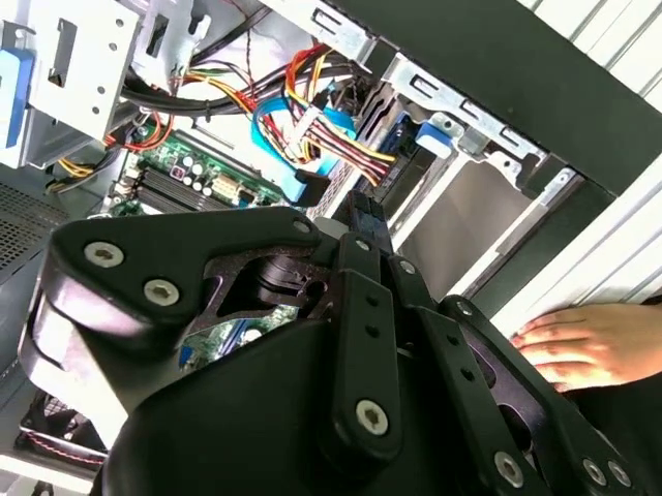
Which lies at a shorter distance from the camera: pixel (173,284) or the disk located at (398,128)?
pixel (173,284)
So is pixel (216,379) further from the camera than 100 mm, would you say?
no
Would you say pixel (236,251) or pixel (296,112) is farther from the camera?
pixel (296,112)
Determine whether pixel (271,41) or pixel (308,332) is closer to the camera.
pixel (308,332)
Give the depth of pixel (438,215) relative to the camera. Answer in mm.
roughly 337 mm
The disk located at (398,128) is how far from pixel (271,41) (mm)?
roughly 166 mm
